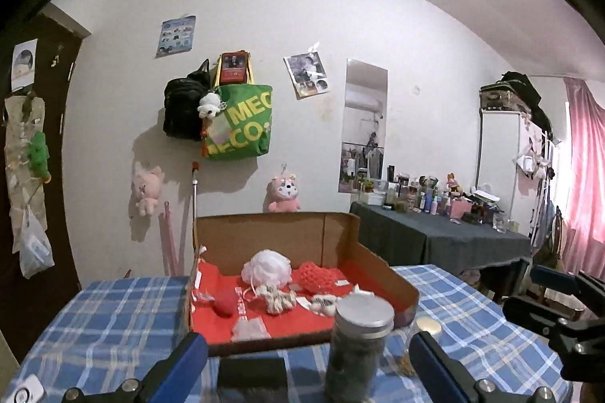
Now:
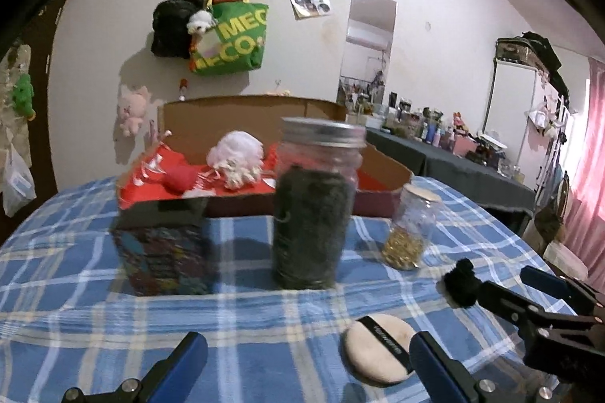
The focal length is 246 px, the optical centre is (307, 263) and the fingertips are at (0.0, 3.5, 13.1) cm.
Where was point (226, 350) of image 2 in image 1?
out of view
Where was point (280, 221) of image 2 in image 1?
[335, 372]
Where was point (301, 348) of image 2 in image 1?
out of view
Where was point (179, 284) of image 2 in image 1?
out of view
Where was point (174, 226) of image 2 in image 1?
[270, 386]
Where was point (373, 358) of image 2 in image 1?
out of view
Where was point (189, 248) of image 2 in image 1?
[277, 396]
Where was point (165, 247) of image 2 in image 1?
[261, 396]
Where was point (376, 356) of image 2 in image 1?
out of view
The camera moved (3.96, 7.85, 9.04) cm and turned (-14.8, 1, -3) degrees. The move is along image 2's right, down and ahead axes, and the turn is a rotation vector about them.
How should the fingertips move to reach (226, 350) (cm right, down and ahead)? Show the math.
Match in image 1: out of view, so can't triangulate
Depth ≈ 14.3 cm
Right of the camera ≈ -5.1 cm
Down from the camera ≈ 5.5 cm
From the fingertips = (right, down, depth) − fingertips = (-5.1, 5.5, 14.3) − (0.0, 3.5, 13.1) = (-5.1, 2.0, 1.2) cm
Is that point where the fingertips would close? no
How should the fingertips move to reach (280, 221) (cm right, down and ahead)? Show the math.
Match in image 1: (335, 372)
Lens distortion: too large to triangulate
Depth ≈ 16.7 cm
Right of the camera = (x − centre x) × depth / focal length = (280 − 307) × 16.7 / 246 = -1.8 cm
Down from the camera = (y − centre y) × depth / focal length = (221 − 263) × 16.7 / 246 = -2.9 cm
From the fingertips = (right, down, depth) − fingertips = (-1.8, -2.9, 16.7) − (0.0, 3.5, 13.1) = (-1.8, -6.4, 3.6) cm
Is that point where the fingertips would close? no
